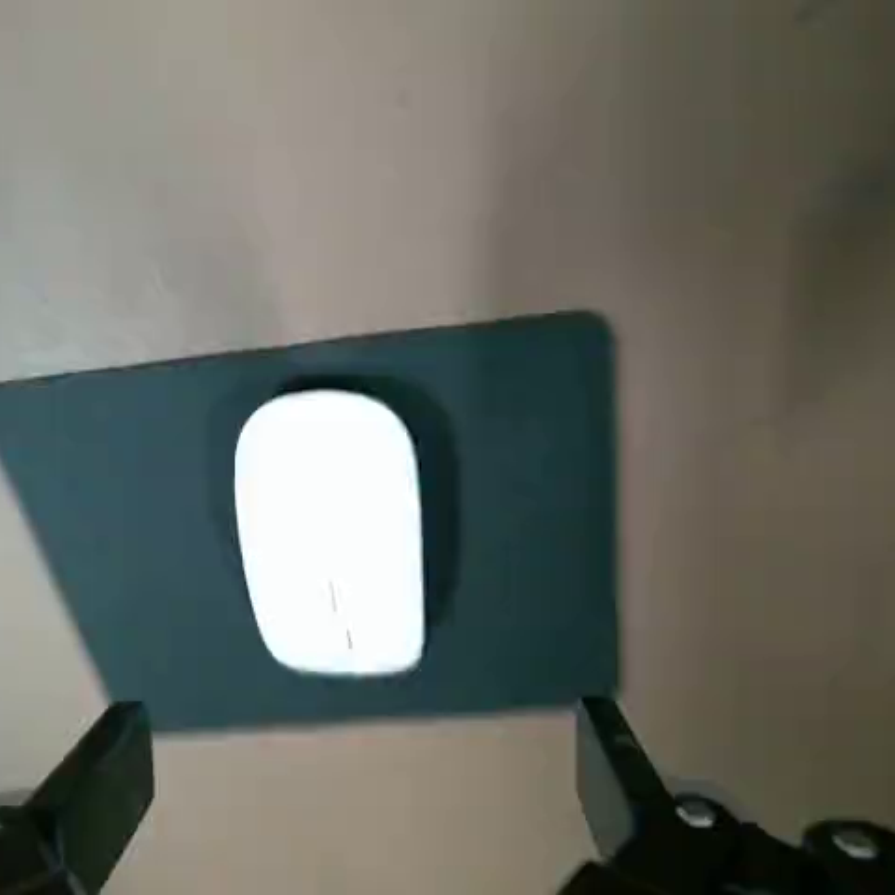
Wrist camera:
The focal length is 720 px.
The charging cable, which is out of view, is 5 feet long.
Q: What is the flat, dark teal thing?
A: It is a mouse pad.
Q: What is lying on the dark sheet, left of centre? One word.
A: Mouse
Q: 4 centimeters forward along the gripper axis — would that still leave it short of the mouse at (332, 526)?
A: Yes.
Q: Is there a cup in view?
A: No, there is no cup.
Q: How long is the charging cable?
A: The charging cable is 5 feet long.
